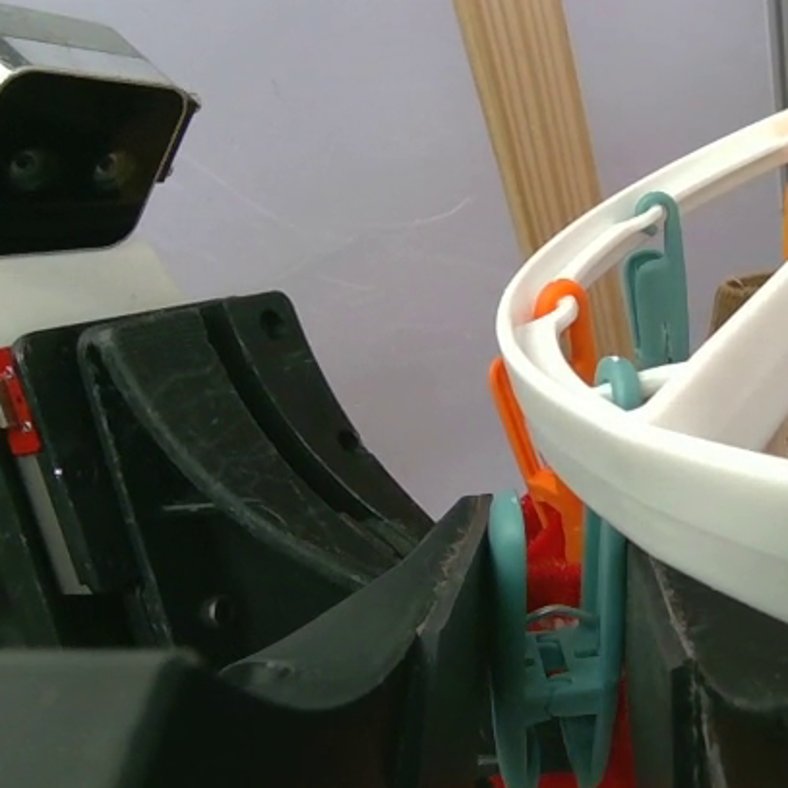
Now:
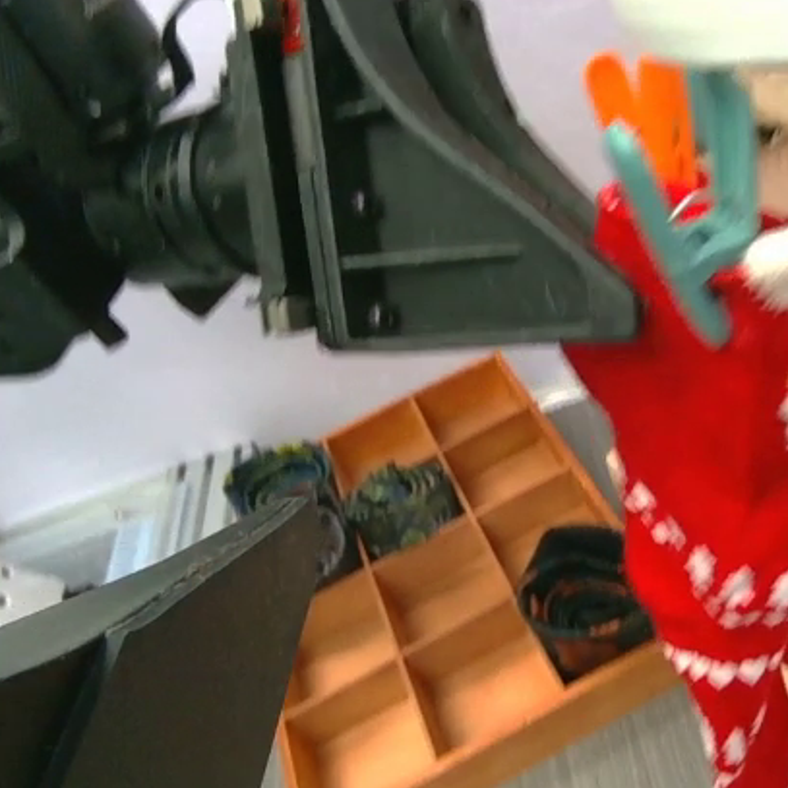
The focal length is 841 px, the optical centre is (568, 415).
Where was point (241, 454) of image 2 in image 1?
hidden
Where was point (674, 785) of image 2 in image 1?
out of view
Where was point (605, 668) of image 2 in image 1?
out of view
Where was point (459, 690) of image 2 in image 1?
out of view
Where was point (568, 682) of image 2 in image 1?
out of view
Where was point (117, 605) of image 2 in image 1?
on the gripper
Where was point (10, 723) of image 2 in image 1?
on the gripper
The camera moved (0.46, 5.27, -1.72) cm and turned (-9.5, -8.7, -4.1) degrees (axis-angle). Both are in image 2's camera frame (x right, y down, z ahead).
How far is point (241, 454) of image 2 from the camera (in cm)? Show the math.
In image 1: hidden, so can't triangulate
Estimated depth: about 81.3 cm
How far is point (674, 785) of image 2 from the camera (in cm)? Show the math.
In image 1: out of view, so can't triangulate
Estimated depth: about 48.8 cm
